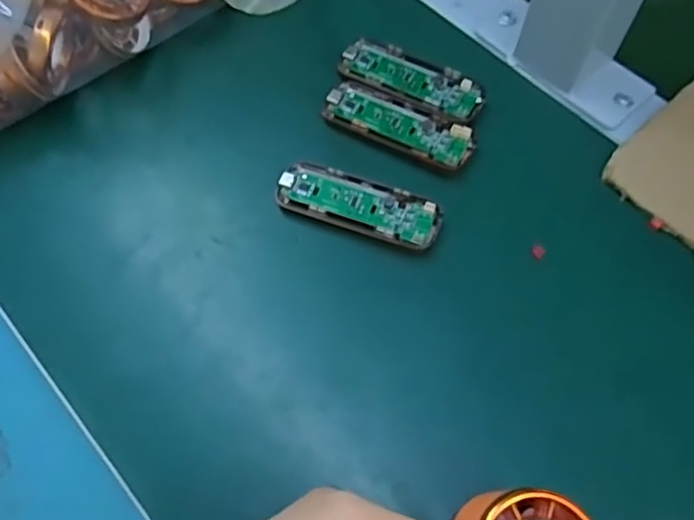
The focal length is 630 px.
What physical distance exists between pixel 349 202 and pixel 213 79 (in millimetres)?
140

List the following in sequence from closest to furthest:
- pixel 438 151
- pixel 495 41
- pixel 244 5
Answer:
pixel 244 5 < pixel 438 151 < pixel 495 41

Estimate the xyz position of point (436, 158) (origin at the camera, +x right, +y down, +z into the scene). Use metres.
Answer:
(0.046, -0.053, 0.331)

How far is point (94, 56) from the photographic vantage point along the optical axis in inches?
13.94

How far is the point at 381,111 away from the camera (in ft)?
1.13

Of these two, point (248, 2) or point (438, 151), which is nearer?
point (248, 2)

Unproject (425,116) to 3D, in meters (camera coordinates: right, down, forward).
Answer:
(0.042, -0.077, 0.342)

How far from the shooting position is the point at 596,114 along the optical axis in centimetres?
34.9

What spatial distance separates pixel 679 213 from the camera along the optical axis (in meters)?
0.32

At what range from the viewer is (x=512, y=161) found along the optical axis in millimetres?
347

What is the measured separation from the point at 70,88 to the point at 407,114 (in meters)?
0.19

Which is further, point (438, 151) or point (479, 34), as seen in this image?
point (479, 34)

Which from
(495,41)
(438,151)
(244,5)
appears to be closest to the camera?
(244,5)

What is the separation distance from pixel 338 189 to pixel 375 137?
37 millimetres

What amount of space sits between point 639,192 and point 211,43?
25.8 cm

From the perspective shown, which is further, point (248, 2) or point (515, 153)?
point (515, 153)

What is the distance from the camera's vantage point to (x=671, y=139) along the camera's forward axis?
0.34 m

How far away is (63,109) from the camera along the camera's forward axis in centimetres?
36.0

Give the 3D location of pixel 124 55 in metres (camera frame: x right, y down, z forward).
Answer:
(-0.130, -0.120, 0.361)

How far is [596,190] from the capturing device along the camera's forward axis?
13.15 inches

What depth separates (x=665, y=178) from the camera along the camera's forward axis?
325mm

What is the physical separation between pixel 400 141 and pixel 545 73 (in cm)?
9.5

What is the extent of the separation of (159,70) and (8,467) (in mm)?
795
